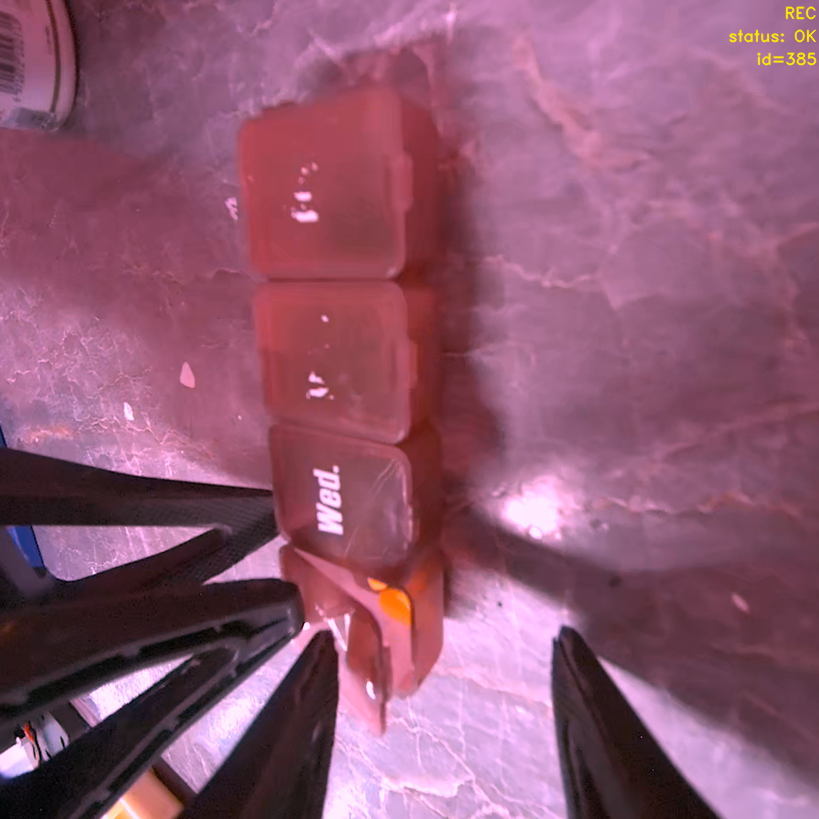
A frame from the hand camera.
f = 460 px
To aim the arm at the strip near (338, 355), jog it 1.8 centimeters to the left and 5.4 centimeters up.
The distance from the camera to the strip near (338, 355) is 8.9 centimeters.
